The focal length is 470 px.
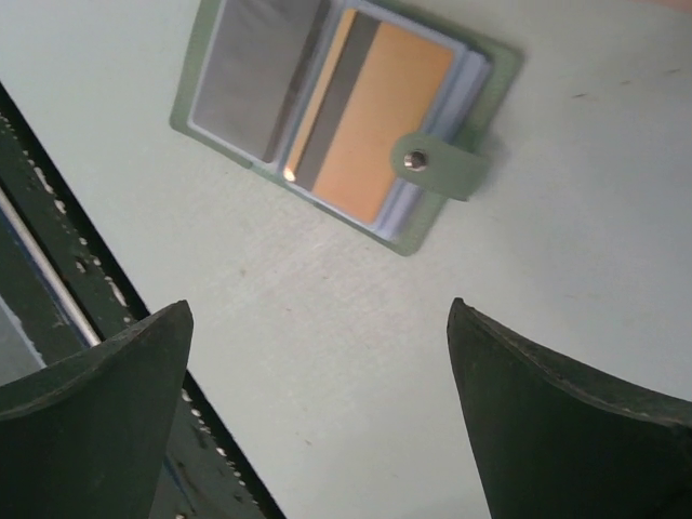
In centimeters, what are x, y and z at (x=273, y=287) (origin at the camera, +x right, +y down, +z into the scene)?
(-4.4, 1.7, 27.8)

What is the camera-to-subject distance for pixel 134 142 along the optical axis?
28.7cm

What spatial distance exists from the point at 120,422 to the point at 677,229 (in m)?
0.22

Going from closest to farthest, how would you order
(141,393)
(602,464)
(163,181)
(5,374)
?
(602,464) → (141,393) → (163,181) → (5,374)

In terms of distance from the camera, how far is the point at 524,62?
20.1 centimetres

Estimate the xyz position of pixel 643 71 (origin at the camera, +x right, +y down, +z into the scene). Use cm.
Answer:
(11.7, -7.4, 18.8)

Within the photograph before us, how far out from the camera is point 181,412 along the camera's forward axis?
33.3 centimetres

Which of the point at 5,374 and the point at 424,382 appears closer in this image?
the point at 424,382

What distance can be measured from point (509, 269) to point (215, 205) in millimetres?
169

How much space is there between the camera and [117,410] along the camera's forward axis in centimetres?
9.1

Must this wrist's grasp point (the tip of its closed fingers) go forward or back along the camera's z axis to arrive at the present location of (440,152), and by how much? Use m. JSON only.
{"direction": "forward", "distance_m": 0.050}

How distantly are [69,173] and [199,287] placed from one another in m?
0.13

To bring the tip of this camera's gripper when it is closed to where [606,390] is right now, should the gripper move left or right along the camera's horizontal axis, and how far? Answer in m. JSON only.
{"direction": "right", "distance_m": 0.054}

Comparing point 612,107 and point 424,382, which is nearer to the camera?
point 612,107

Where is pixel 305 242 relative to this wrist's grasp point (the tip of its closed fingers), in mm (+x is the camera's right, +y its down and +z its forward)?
(-14, -26, 113)

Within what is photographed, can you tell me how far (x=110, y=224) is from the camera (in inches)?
12.32

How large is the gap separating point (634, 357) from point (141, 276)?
292 millimetres

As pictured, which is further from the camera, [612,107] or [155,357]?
[612,107]

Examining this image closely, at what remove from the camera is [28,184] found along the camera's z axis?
33.1 cm

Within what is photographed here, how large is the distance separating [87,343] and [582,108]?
359 millimetres

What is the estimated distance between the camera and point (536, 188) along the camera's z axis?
0.21 meters

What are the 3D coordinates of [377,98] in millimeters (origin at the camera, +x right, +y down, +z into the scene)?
(14, -73, 214)

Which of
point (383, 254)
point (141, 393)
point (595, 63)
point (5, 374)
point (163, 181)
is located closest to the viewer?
point (141, 393)

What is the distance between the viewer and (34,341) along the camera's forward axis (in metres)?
0.37

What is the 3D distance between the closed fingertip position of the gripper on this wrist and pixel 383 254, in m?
0.10

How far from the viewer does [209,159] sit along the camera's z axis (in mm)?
271

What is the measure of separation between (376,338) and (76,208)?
9.24 inches
